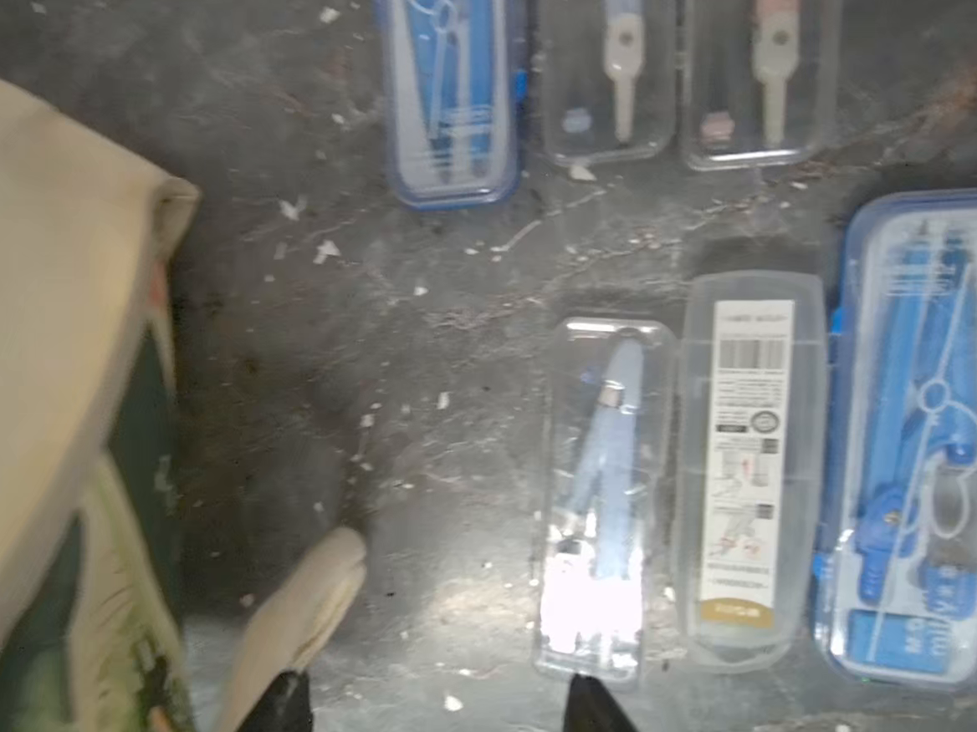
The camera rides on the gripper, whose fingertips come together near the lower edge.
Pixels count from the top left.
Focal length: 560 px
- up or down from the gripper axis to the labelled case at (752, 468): down
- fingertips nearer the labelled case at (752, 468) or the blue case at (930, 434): labelled case
